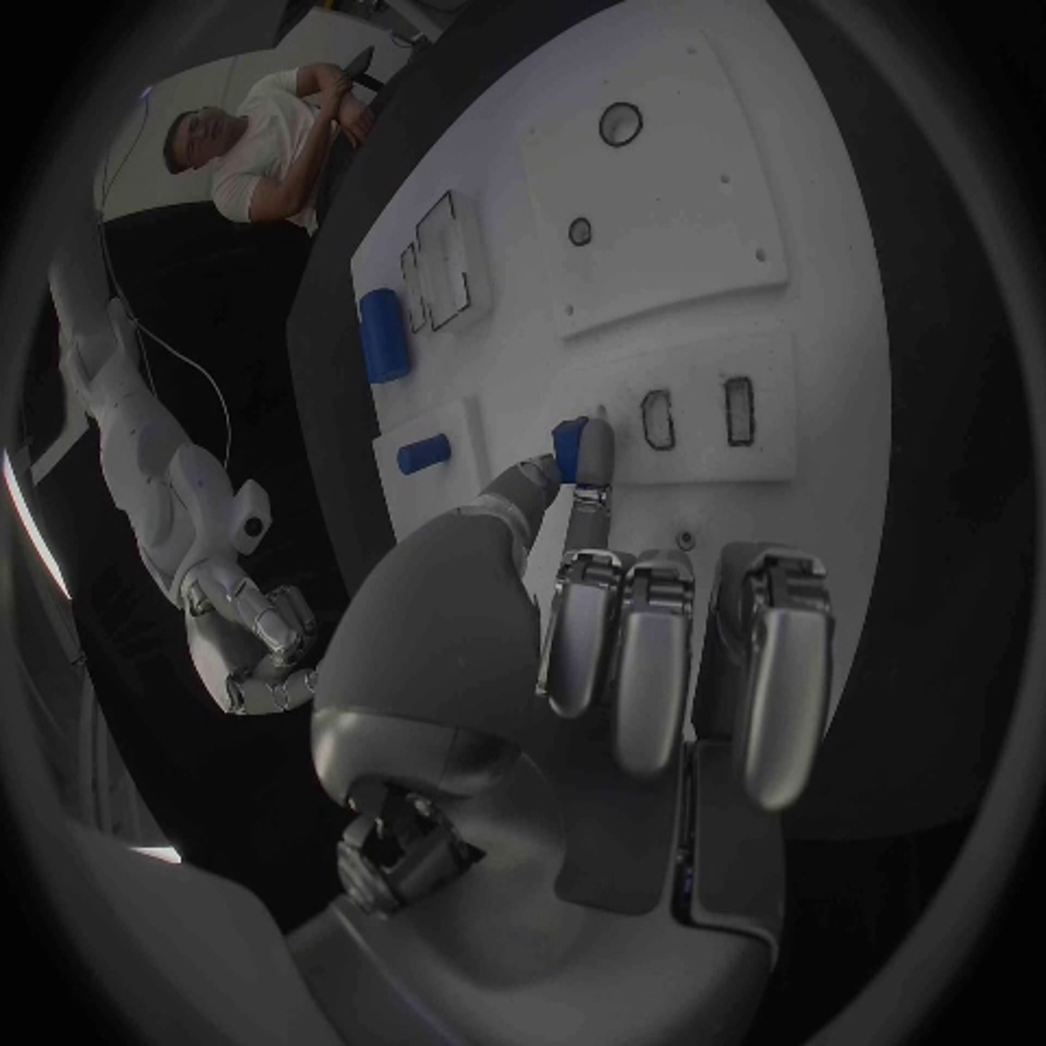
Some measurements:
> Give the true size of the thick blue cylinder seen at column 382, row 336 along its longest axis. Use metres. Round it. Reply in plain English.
In the real world, the longest dimension of the thick blue cylinder seen at column 382, row 336 is about 0.06 metres.
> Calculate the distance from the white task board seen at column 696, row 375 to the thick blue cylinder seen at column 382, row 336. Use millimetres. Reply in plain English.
The segment joining the white task board seen at column 696, row 375 and the thick blue cylinder seen at column 382, row 336 has a length of 216 millimetres.
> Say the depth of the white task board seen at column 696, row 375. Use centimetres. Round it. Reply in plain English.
From the lens, the white task board seen at column 696, row 375 is about 11 centimetres away.
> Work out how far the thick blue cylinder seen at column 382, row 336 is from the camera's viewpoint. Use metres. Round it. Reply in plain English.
The range from the camera to the thick blue cylinder seen at column 382, row 336 is 0.20 metres.
